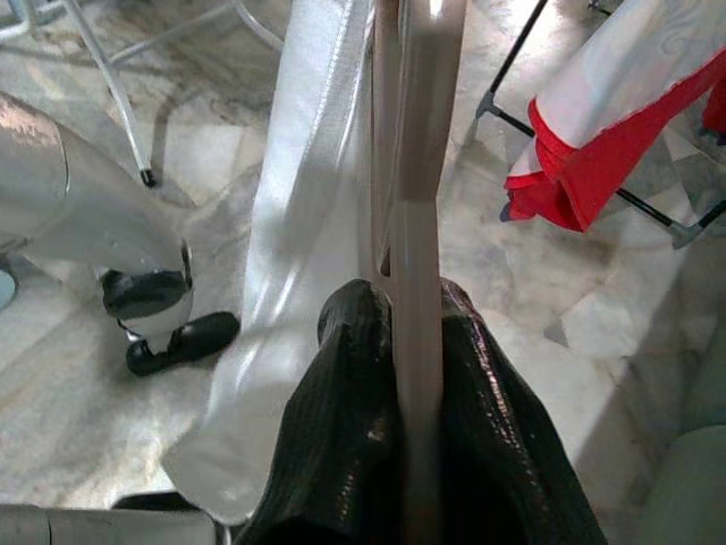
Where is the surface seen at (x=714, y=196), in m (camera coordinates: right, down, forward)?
(0.797, -0.161, 1.030)

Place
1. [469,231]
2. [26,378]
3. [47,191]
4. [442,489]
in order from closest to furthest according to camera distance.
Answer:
[442,489] → [47,191] → [26,378] → [469,231]

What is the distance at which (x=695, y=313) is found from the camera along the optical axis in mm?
902

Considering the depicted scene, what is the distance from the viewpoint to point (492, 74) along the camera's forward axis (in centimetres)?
115.7

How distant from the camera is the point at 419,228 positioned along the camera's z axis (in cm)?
6.5

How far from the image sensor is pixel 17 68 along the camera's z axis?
1.016 metres

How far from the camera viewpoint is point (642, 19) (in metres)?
0.390

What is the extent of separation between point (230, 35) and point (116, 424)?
921 millimetres

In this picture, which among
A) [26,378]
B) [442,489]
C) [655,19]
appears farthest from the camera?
[26,378]

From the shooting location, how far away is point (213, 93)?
103.7 centimetres

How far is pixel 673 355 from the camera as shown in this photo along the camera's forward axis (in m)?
0.866

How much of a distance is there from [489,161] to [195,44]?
0.754m

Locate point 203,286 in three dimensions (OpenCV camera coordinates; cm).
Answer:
(-28.4, 3.3, 82.4)

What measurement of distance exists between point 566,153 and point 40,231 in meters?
0.462

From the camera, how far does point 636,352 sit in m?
0.862

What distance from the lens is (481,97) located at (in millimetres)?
1114

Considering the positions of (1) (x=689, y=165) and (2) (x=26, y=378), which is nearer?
(2) (x=26, y=378)

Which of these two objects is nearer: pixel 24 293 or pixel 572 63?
pixel 572 63

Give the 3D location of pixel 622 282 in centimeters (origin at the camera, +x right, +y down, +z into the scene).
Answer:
(52.3, 2.8, 91.6)

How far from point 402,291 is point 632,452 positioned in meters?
0.935

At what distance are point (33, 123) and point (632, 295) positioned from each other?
0.977m

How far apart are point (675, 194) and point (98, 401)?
121.9 cm

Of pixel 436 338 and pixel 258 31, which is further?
pixel 258 31
